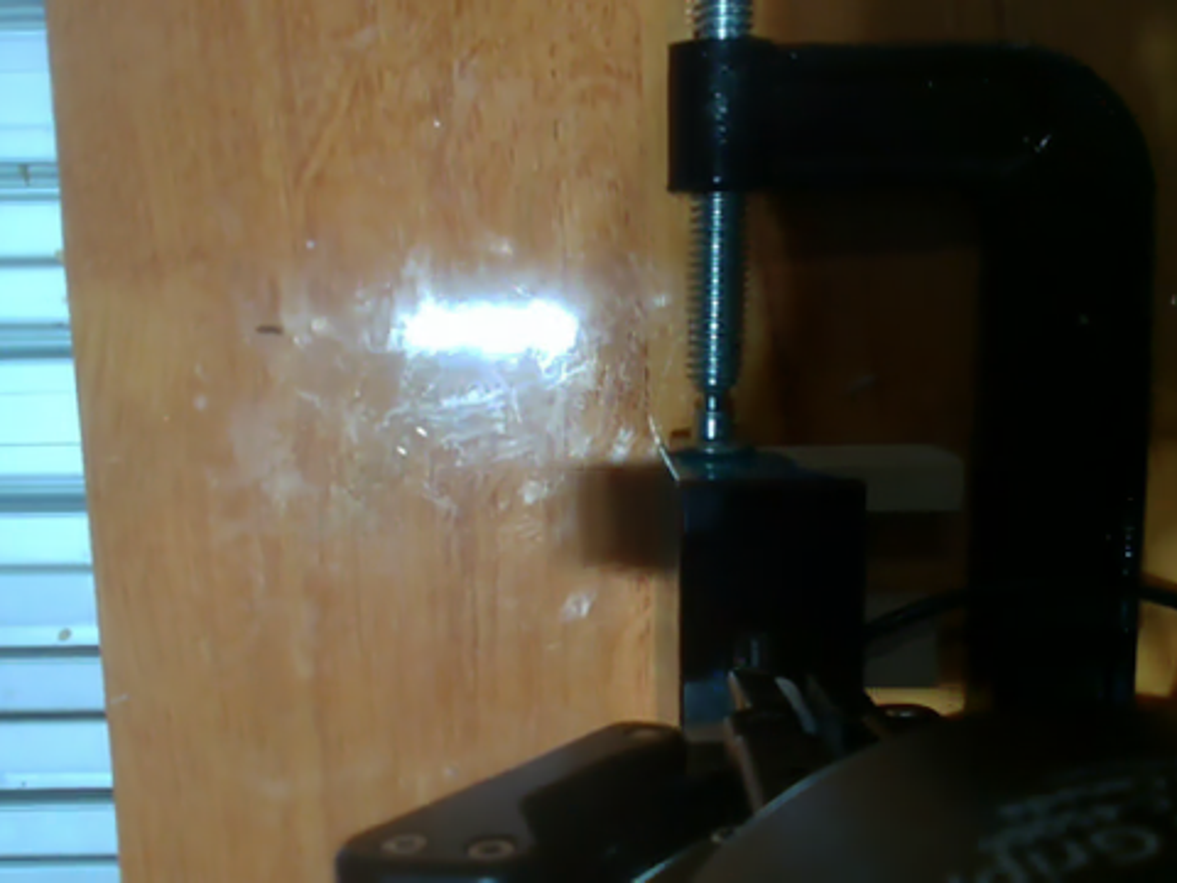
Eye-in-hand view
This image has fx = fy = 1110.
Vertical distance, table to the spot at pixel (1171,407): 0 millimetres
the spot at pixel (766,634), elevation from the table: 82 millimetres
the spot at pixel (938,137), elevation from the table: 17 millimetres
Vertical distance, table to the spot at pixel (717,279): 22 millimetres
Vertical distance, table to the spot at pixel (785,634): 82 millimetres
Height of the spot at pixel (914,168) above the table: 17 millimetres
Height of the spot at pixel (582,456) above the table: 0 millimetres
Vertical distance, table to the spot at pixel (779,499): 81 millimetres
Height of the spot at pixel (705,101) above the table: 29 millimetres
